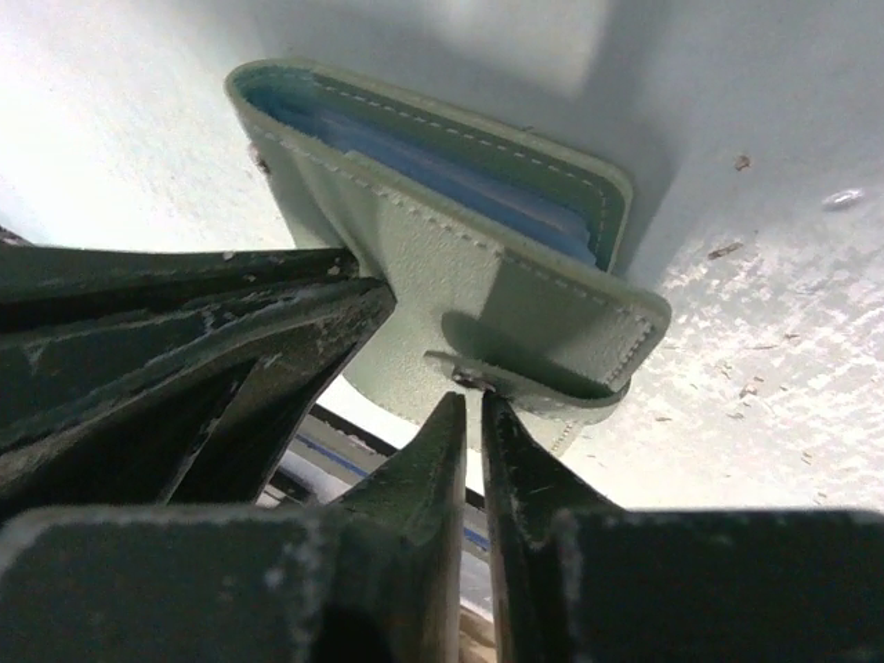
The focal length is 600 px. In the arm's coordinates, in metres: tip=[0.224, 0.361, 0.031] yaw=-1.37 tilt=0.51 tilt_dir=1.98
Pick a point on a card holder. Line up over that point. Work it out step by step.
Card holder: at (473, 210)
Where the gripper would land: (503, 353)
Offset right in the image ≈ -0.002 m
Offset up in the image ≈ 0.063 m
Image right, in the arm's axes = (cos(yaw), sin(yaw)) = (cos(-1.37), sin(-1.37)) = (0.199, -0.980)
Image up, in the arm's axes = (-sin(yaw), cos(yaw)) = (0.980, 0.199)
Move = offset right × image right + offset up × image up = -0.002 × (0.199, -0.980) + 0.063 × (0.980, 0.199) = (0.061, 0.014) m
Goal = tip + move = (0.224, 0.361) + (0.061, 0.014) = (0.285, 0.375) m
Length of the move = √(0.061² + 0.014²) = 0.063 m
Lined up before the move (within 0.02 m)? 0.063 ≥ 0.02, so no
